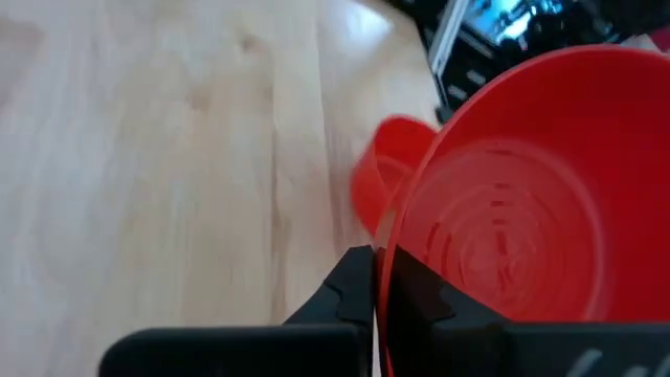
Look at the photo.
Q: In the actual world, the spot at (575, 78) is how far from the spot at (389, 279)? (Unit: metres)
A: 0.088 m
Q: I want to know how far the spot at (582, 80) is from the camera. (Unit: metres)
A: 0.107 m
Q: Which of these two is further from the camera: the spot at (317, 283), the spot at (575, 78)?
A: the spot at (317, 283)
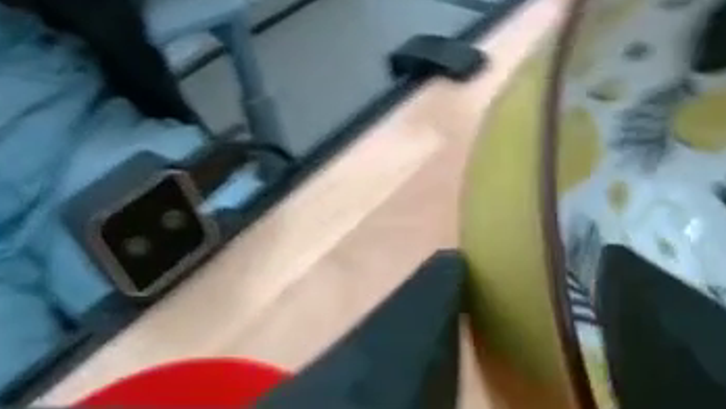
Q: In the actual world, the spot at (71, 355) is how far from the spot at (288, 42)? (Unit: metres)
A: 2.001 m
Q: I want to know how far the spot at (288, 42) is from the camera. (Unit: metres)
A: 2.204 m
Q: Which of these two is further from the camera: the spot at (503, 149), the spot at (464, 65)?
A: the spot at (464, 65)
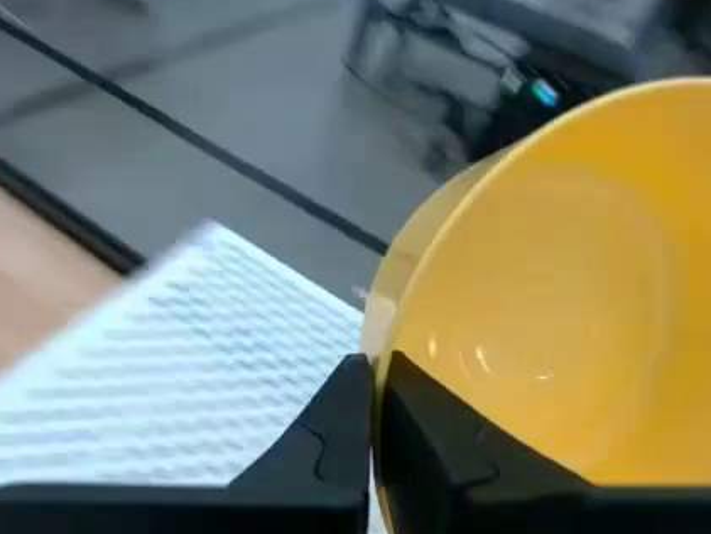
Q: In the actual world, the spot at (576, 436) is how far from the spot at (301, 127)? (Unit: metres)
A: 2.228 m
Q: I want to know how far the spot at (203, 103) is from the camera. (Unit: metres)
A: 2.254 m
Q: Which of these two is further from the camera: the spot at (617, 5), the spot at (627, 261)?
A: the spot at (617, 5)
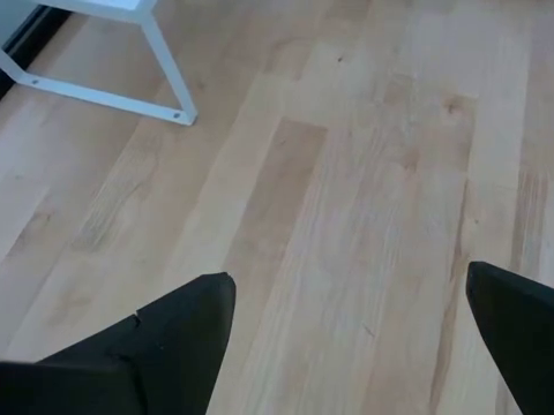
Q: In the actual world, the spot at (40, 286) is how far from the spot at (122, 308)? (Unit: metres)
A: 0.077 m
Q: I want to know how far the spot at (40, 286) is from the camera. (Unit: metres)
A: 0.334 m
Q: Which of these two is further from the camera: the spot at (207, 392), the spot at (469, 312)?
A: the spot at (469, 312)
